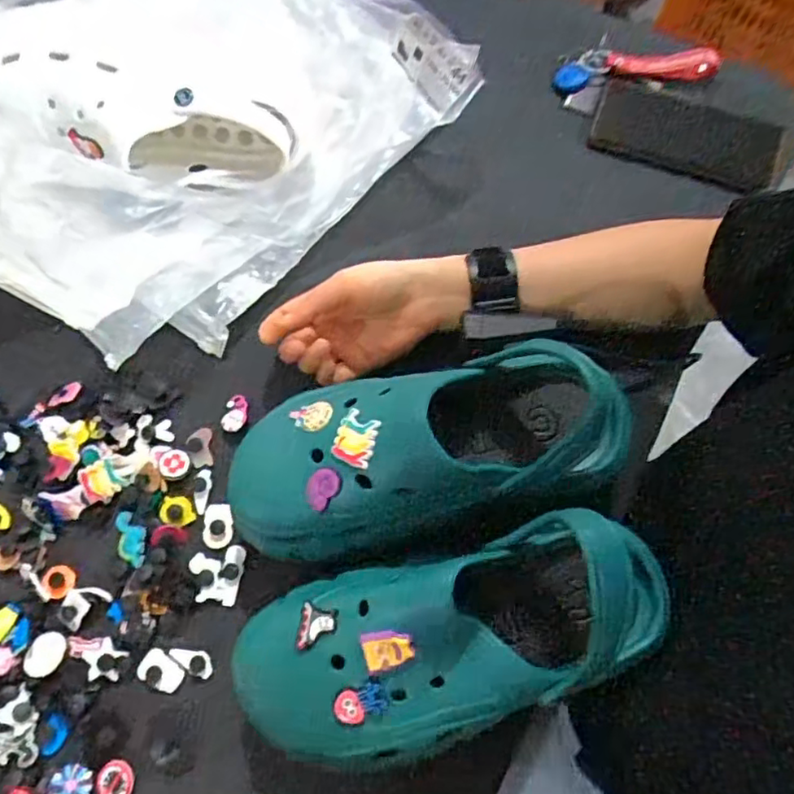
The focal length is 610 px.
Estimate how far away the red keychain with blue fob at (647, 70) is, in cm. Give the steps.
Opposite edges: (555, 74), (721, 58)
Physical size ≈ 15.5 cm
Apparent size = sqrt((721 - 555)^2 + (74 - 58)^2) = 167 px
Depth = focal length * physical size / apparent size = 610 * 15.5 / 167 = 56.6 cm
